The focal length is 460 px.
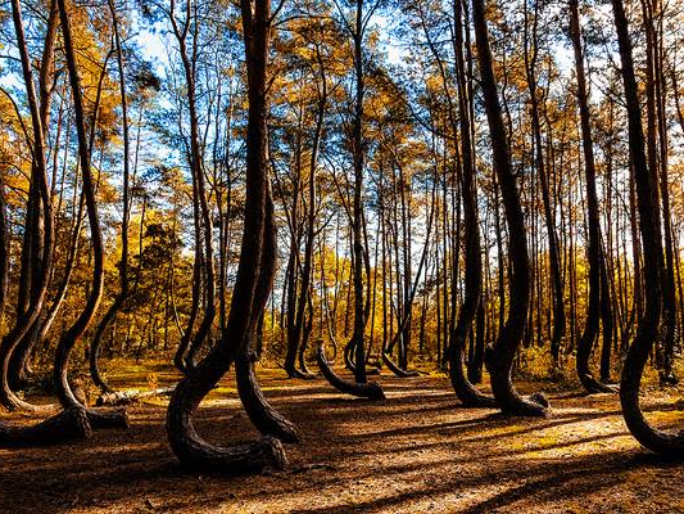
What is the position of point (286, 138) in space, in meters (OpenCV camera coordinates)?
(-2.03, -4.35, 16.94)

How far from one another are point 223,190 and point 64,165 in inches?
215

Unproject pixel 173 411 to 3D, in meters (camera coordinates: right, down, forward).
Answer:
(-1.57, 1.44, 4.28)

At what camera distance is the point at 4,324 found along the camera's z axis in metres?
16.9

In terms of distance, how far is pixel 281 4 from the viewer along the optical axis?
6312mm

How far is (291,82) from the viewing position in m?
16.3

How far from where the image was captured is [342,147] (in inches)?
665

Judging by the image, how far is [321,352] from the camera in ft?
33.6

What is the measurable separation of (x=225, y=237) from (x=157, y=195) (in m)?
9.11

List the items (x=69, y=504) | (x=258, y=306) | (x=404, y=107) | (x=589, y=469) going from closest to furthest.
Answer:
(x=69, y=504)
(x=589, y=469)
(x=258, y=306)
(x=404, y=107)

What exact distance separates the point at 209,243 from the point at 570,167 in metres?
17.2

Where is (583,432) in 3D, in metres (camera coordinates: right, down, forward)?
(3.04, 2.21, 5.96)

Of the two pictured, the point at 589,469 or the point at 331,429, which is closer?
the point at 589,469

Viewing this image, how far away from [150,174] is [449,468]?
615 inches

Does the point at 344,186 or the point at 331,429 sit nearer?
the point at 331,429

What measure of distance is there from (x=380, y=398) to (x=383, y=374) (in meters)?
8.22

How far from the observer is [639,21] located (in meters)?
11.9

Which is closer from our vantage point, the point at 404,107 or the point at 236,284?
the point at 236,284

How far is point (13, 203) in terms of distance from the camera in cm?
1758

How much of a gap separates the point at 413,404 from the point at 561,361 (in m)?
5.30

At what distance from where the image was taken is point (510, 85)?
48.8 ft

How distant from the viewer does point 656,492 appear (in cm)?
374

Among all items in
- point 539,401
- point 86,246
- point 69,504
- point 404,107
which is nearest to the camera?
point 69,504
